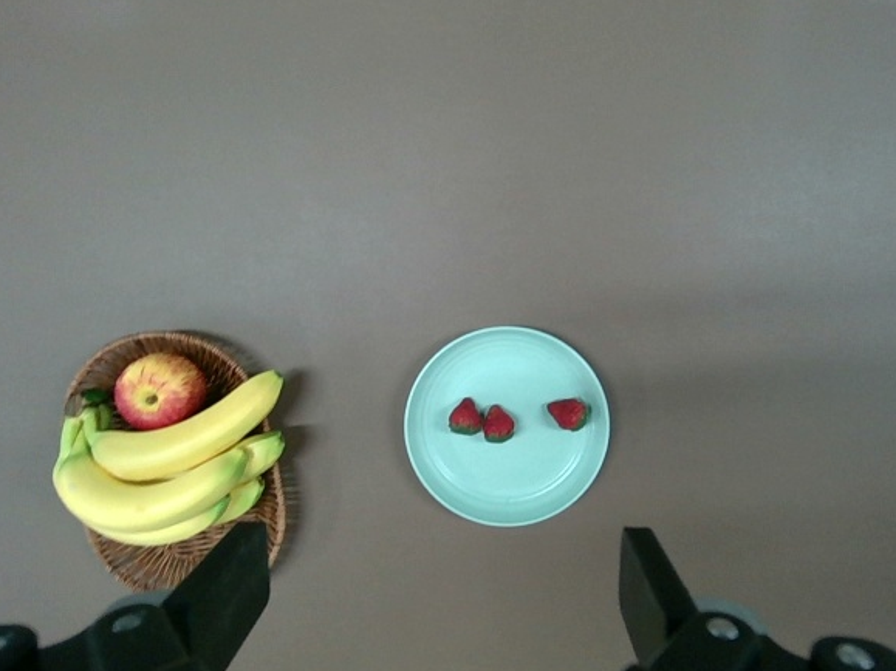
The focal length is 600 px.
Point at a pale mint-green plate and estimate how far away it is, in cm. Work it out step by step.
Pixel: (520, 481)
Edges: (404, 426), (608, 426)
Size in the image = 608 − 404 = 204 px
Actual size ≈ 20.1 cm
Distance = focal length × actual size / size in the image = 600 × 20.1 / 204 = 59.1 cm
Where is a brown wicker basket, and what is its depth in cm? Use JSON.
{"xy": [146, 568], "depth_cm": 60.8}
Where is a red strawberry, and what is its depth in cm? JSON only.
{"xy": [568, 412], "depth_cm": 57.7}
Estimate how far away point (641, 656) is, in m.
0.131
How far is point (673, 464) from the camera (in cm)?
60.8
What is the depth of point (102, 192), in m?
0.590
